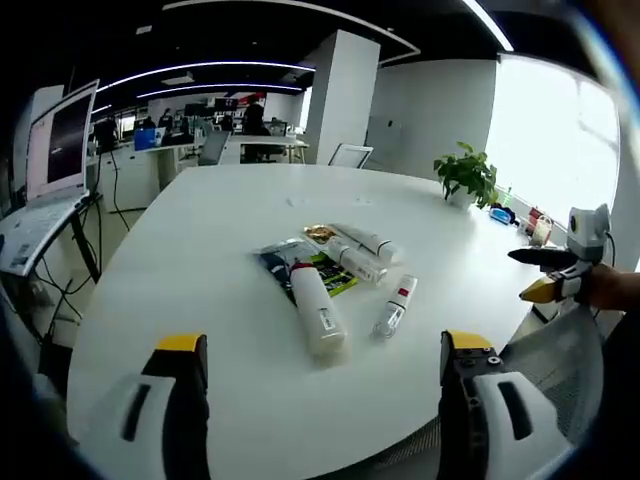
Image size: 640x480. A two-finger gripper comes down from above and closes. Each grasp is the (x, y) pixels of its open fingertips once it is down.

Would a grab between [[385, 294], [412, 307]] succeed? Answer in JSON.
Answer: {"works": true}

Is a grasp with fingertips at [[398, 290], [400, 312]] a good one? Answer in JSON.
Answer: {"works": false, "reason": "too_narrow"}

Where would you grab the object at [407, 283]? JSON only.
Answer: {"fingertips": [[382, 299], [410, 314]]}

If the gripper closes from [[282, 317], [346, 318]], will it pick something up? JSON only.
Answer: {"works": true}

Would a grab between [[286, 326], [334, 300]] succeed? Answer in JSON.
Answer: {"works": true}

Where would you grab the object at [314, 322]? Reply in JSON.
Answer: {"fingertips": [[282, 298], [342, 318]]}

